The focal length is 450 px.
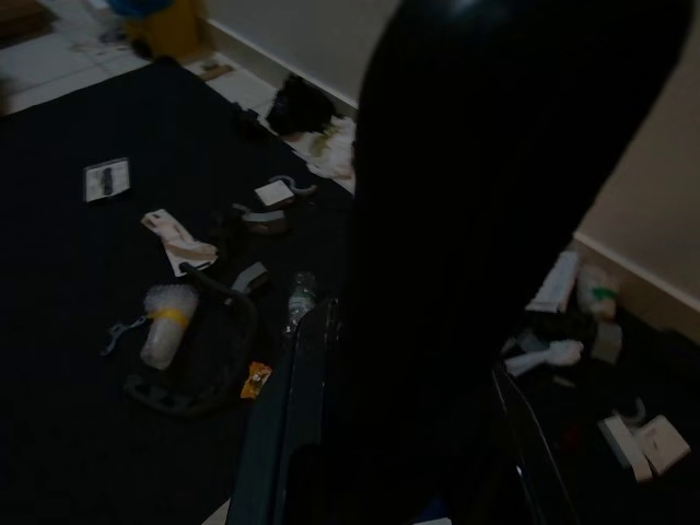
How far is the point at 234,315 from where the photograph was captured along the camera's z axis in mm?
872

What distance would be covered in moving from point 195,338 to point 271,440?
2.758 feet

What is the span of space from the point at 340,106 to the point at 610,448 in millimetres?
1024

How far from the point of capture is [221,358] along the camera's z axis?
82.5 centimetres

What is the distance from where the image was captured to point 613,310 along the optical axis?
85.8cm

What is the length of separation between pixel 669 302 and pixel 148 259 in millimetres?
1084

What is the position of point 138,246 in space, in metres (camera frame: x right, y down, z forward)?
(-0.484, -0.035, 0.997)

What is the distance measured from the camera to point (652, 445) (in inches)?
29.06

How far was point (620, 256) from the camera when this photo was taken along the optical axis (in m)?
0.89

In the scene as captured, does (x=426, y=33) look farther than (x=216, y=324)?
No

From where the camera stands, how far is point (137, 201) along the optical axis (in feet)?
3.56

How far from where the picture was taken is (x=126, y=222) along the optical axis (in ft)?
3.42

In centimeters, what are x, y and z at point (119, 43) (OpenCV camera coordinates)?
(-83.7, -79.1, 158.3)

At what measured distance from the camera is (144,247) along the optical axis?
3.266ft

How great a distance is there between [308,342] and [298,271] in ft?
2.92

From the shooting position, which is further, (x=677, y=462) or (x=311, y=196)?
(x=311, y=196)

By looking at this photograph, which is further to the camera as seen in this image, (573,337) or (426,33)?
(573,337)

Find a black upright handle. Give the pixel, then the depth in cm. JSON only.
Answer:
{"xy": [481, 219], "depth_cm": 6.8}
